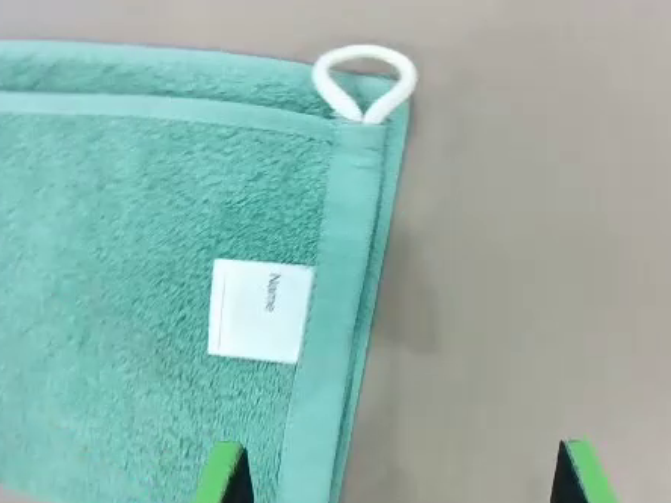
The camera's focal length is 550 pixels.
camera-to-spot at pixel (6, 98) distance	187 millimeters
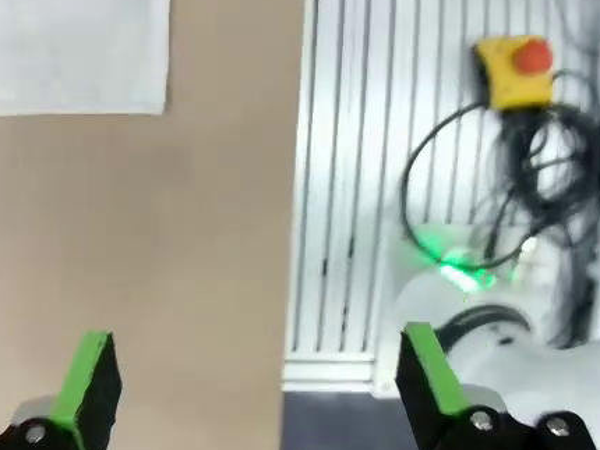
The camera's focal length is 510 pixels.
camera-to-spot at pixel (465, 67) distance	559 millimeters
